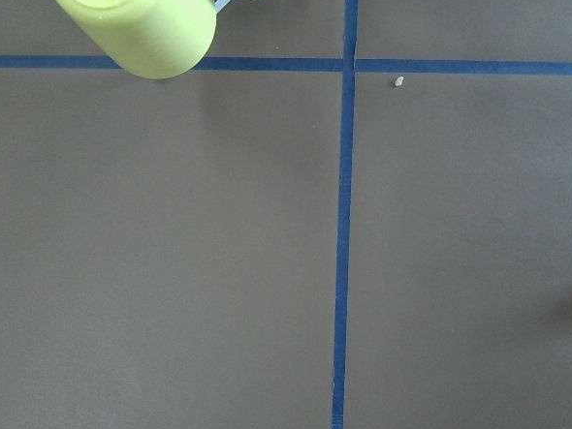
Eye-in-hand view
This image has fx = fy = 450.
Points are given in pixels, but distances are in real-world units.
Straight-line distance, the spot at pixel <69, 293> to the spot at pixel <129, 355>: 2.9 inches.
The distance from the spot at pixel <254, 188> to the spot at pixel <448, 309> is 7.4 inches.
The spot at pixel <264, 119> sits 14.2 inches from the camera.
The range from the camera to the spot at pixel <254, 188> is 14.5 inches.
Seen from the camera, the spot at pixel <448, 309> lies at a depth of 14.6 inches.
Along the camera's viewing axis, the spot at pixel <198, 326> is 15.0 inches out.
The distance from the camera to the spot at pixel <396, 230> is 14.4 inches.
